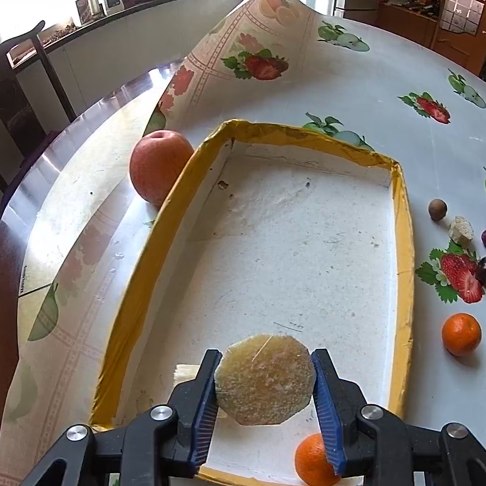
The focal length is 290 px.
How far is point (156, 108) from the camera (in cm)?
29.0
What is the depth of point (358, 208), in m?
0.27
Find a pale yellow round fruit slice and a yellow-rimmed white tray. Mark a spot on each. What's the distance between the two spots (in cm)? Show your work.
Pale yellow round fruit slice: pixel (264, 378), depth ~ 9.9 cm
Yellow-rimmed white tray: pixel (407, 238), depth ~ 21.6 cm
Offset across the image ~ 13.5 cm
Depth offset = 21.6 - 9.9 = 11.7 cm
Straight-line distance = sqrt(offset across the image**2 + depth offset**2) = sqrt(13.5**2 + 11.7**2) = 17.9 cm
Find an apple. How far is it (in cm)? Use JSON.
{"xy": [160, 165], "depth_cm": 22.9}
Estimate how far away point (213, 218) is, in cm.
26.0
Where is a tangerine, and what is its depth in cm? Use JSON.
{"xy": [313, 462], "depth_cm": 14.5}
